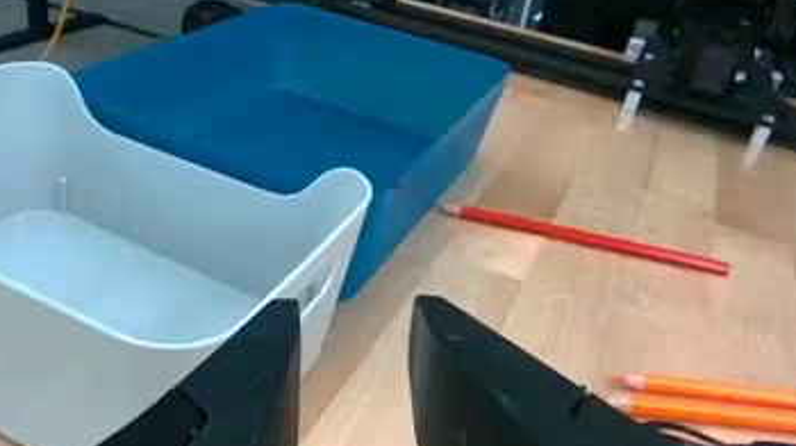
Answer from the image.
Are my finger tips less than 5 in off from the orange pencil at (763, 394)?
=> nope
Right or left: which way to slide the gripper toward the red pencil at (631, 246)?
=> Hmm, right.
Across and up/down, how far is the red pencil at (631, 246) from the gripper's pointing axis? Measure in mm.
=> Shift 191 mm right and 117 mm down.
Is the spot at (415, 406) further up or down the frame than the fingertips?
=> In the frame, the spot at (415, 406) appears further down.
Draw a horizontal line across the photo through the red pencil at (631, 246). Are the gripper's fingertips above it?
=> Nope.
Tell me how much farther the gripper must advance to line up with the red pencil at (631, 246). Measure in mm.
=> Around 307 mm forward.
